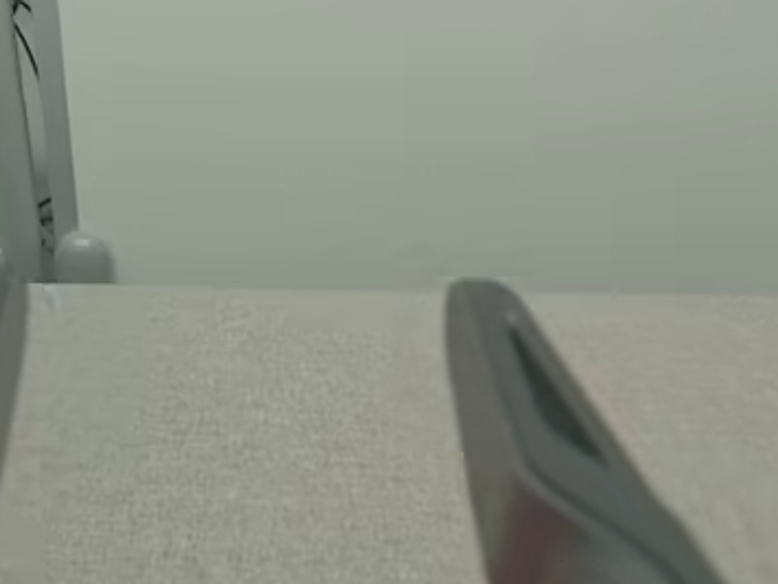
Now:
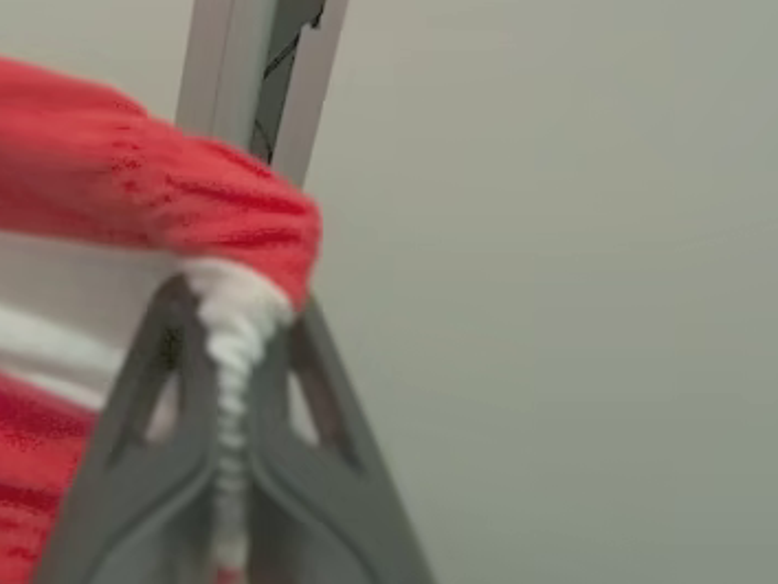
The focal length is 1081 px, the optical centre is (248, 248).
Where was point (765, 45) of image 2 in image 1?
out of view
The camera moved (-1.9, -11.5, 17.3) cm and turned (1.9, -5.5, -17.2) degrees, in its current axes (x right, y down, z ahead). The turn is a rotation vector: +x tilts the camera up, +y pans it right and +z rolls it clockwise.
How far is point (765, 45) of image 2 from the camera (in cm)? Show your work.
Match in image 1: out of view, so can't triangulate
Estimated depth ≈ 44.2 cm
